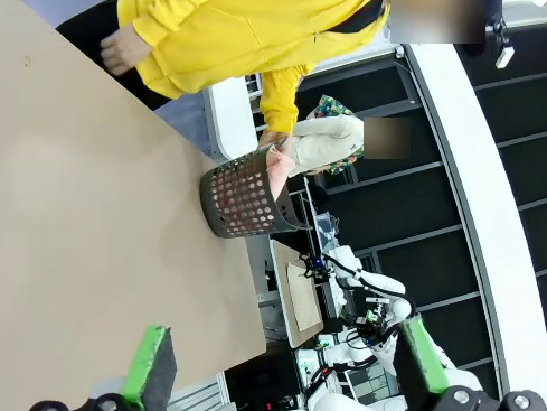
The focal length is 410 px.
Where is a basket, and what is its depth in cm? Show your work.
Location: (239, 207)
Edge pixels: (228, 163), (259, 233)
Size in pixels = √((259 - 228)² + (233 - 163)²) = 77 px
Actual size ≈ 19.9 cm
Depth = focal length × actual size / size in pixels = 410 × 19.9 / 77 = 106.0 cm
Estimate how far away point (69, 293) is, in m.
0.475
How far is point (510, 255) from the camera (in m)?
3.768
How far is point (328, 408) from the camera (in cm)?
90.1
